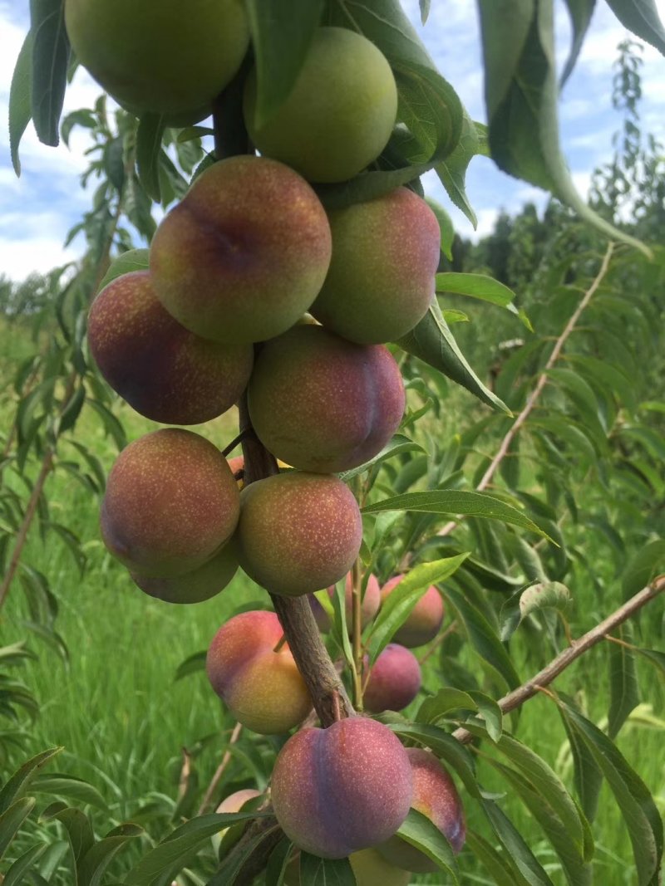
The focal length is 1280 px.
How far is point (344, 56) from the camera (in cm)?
31.7
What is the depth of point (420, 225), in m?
0.35
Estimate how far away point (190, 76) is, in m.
0.31
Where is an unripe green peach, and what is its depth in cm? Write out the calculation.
Location: (242, 252)
Endpoints: (190, 330), (293, 172)
Size in the image = √((293 − 190)² + (330 − 172)²) = 189 px
Actual size ≈ 4.8 cm
Distance from the camera = focal length × actual size ÷ size in the image = 1280 × 4.8 ÷ 189 = 32.5 cm
